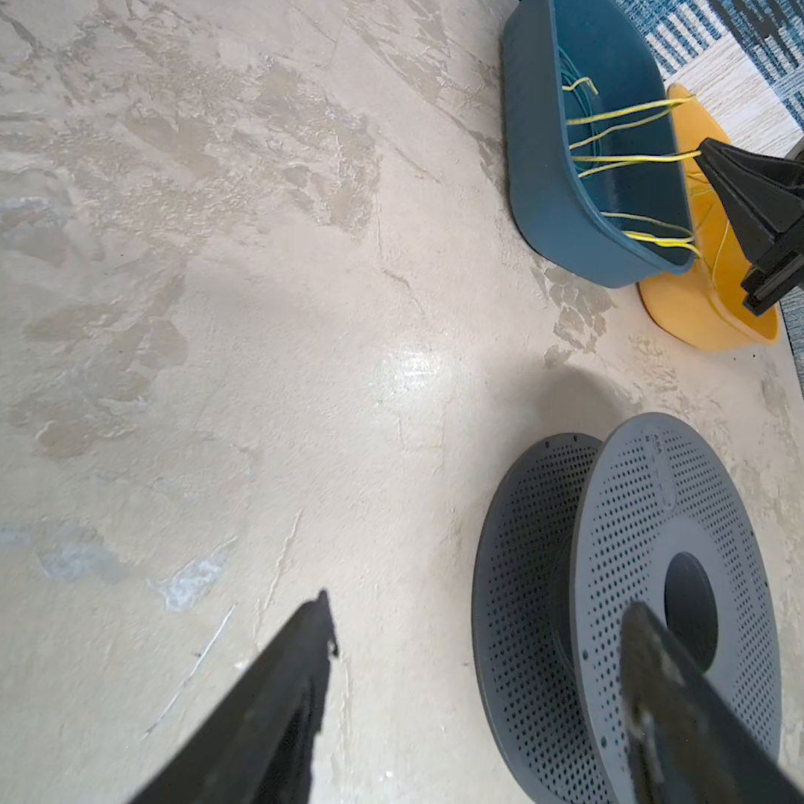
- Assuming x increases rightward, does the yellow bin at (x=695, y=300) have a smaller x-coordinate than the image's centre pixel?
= no
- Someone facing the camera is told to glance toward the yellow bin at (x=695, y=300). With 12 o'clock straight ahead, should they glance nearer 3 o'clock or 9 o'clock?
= 9 o'clock
